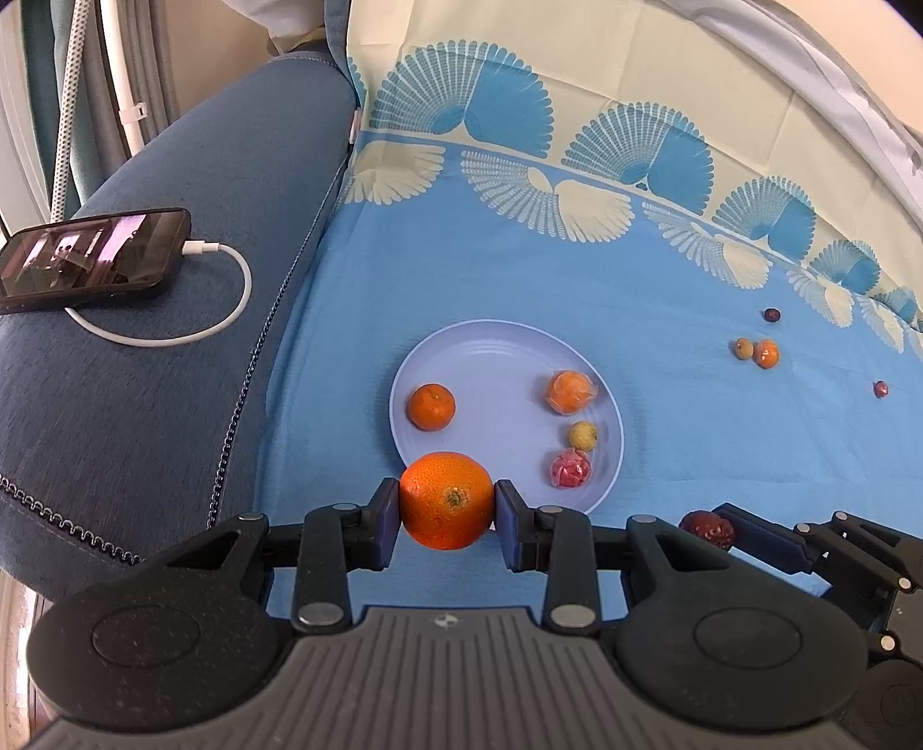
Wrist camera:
Measuring horizontal pixel position from the image's left edge, is the small mandarin at (430, 407) nearer to that edge than the red wrapped fruit at (570, 469)?
Yes
Which direction, right or left, is a sideways-moving arm going if it passes over the small yellowish fruit at (583, 435) before the small wrapped orange fruit at (765, 353)?
Right
If this image were projected onto a thin translucent screen, which side of the small mandarin at (430, 407) would the red wrapped fruit at (570, 469) seem to be on, right or left, to someone standing beside the projector?
Right
If the lens is focused on the black phone, should I tell the photographer to turn the focus nearer or farther to sharpen the small wrapped orange fruit at (765, 353)?
Farther
Were the plastic-wrapped orange fruit at (570, 393) swapped with the black phone, would the plastic-wrapped orange fruit at (570, 393) move toward the left side of the frame?
Yes
If they were exactly equal in size, which would fill more of the frame: the black phone or the small yellowish fruit at (583, 435)?
The black phone
